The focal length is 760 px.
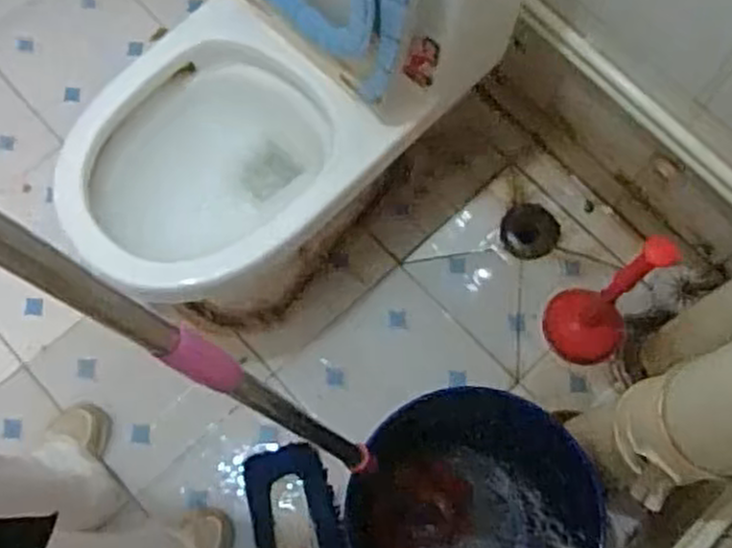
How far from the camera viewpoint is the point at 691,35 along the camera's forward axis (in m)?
1.011

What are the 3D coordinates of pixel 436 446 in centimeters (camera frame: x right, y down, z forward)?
(11.8, 28.8, 126.9)

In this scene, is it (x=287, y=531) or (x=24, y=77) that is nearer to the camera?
(x=287, y=531)

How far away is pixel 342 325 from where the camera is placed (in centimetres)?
139.1

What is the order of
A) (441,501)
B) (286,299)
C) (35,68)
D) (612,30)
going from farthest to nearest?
(35,68) > (286,299) > (441,501) > (612,30)

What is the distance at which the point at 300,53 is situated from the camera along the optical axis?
1.072m

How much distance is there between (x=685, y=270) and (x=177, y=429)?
925mm

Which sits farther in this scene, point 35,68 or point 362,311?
point 35,68

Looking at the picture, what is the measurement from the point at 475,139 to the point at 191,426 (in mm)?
764

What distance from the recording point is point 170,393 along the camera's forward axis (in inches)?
52.98

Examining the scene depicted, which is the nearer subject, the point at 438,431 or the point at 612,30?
the point at 612,30

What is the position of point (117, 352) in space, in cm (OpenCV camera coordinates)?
(-43.9, 13.8, 136.4)

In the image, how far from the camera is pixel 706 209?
47.61 inches

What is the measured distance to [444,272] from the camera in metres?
1.435

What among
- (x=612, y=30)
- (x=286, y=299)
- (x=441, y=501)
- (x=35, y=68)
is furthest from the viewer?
(x=35, y=68)

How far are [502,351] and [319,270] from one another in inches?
14.27

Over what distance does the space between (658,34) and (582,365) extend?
59.7 cm

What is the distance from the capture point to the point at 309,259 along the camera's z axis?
55.79 inches

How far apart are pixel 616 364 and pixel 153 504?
32.93 inches

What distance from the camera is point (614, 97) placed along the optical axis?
1.195m

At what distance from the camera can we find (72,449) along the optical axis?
117.7cm

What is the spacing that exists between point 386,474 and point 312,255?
16.47 inches

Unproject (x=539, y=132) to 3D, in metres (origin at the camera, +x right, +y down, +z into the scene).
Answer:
(0.339, -0.276, 1.485)
